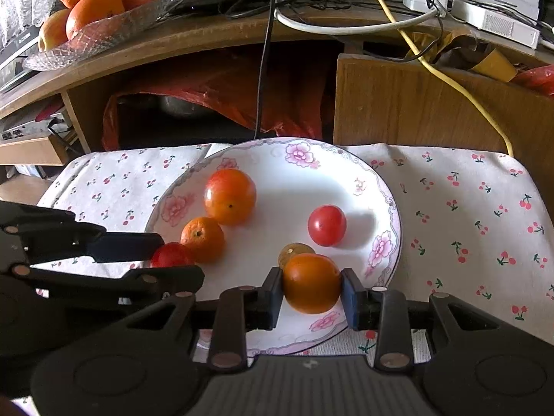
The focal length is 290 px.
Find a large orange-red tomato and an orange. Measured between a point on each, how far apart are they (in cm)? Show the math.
Large orange-red tomato: at (229, 196), depth ~ 20.2 cm
Orange: at (312, 283), depth ~ 12.7 cm
Difference across the image ~ 7.2 cm
Depth difference = 20.2 - 12.7 = 7.5 cm
Total distance = sqrt(difference across the image**2 + depth difference**2) = sqrt(7.2**2 + 7.5**2) = 10.4 cm
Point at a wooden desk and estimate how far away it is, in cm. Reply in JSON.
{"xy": [238, 34], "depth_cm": 25.2}
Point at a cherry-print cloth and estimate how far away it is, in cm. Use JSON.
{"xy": [480, 218], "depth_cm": 21.6}
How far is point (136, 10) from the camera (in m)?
0.242
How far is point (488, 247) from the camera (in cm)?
19.8
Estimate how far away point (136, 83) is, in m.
0.378
